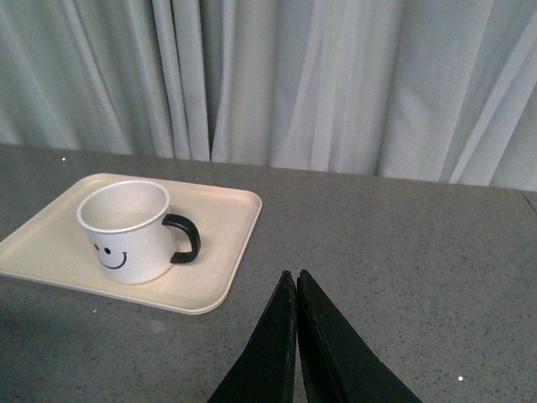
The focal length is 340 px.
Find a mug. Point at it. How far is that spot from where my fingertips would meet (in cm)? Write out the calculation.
Where the fingertips would meet: pixel (295, 280), depth ≈ 10.0 cm
Mug: pixel (126, 217), depth ≈ 40.9 cm
Forward = object depth - fingertip depth = 40.9 - 10.0 = 30.9 cm
Right of the fingertips ≈ -18.3 cm
Down from the fingertips ≈ -0.7 cm
Total distance = √(forward² + right² + down²) = √(30.9² + (-18.3)² + (-0.7)²) = 35.9 cm
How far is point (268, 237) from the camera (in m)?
0.454
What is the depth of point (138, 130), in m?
0.642
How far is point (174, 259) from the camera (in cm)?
39.3
